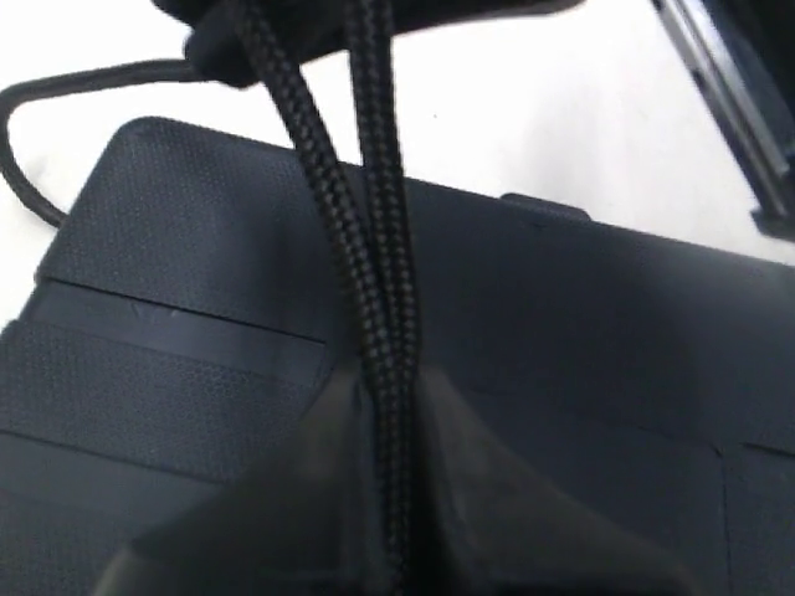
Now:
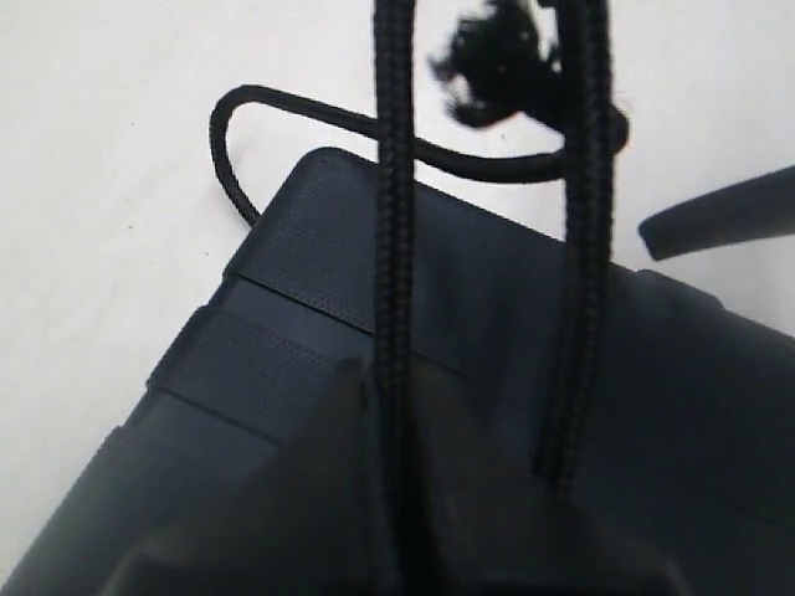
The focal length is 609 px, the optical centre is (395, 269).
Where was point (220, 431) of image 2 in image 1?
[51, 459]
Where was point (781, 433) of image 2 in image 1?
[658, 335]
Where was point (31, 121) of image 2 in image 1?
out of view
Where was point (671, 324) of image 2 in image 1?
[537, 245]
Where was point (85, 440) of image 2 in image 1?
out of view
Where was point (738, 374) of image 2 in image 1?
[609, 283]
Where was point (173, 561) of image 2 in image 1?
on the gripper
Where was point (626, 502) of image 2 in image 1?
[511, 437]
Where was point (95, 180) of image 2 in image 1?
out of view
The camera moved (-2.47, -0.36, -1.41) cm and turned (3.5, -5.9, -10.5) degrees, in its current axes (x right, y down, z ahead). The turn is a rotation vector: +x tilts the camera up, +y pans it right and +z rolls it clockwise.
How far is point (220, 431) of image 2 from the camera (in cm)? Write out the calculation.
In image 1: (51, 459)
Lens distortion: small
With the camera's turn undone = (51, 459) rotated by (-3.5, 5.9, 10.5) degrees = (94, 431)
Disparity in x = 94 - 220 = -126 px
Pixels from centre = 94 - 395 = -301 px
Depth = (focal length · move right - pixels from centre · move ahead) / disparity = (609 · (-2.47) - (-301) · (-1.41)) / (-126) = (-1504.23 - 424.41) / (-126) = -1928.64 / (-126) = 15.3 cm
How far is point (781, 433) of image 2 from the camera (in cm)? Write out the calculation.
In image 1: (658, 335)
Lens distortion: small
With the camera's turn undone = (658, 335) rotated by (-3.5, 5.9, 10.5) degrees = (718, 433)
Disparity in x = 718 - 781 = -63 px
Pixels from centre = 718 - 395 = 323 px
Depth = (focal length · move right - pixels from centre · move ahead) / disparity = (609 · (-2.47) - 323 · (-1.41)) / (-63) = (-1504.23 - (-455.43)) / (-63) = -1048.8 / (-63) = 16.6 cm
